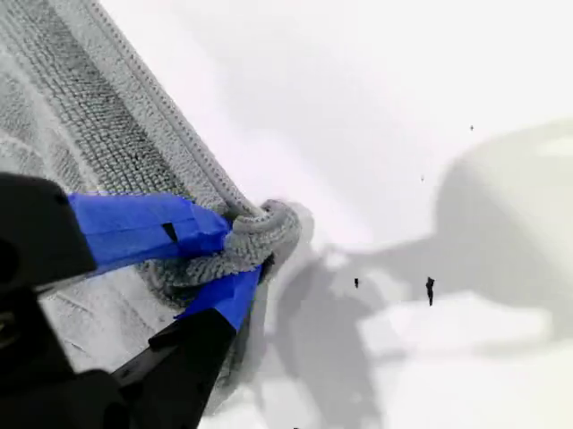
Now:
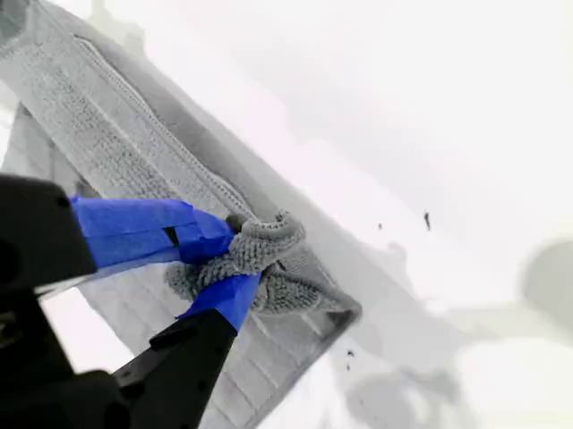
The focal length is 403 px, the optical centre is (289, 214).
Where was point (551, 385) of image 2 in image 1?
out of view
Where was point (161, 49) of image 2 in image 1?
out of view
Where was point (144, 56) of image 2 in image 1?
out of view
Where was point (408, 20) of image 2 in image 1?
out of view
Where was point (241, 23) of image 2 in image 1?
out of view
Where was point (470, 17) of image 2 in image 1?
out of view
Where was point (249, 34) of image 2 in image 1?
out of view
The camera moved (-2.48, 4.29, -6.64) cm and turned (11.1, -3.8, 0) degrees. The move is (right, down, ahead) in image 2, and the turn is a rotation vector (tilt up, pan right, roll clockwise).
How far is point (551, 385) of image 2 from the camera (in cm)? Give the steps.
In image 1: out of view, so can't triangulate
Depth: about 17.0 cm
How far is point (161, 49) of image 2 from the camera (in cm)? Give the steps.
In image 1: out of view, so can't triangulate
Depth: about 22.2 cm
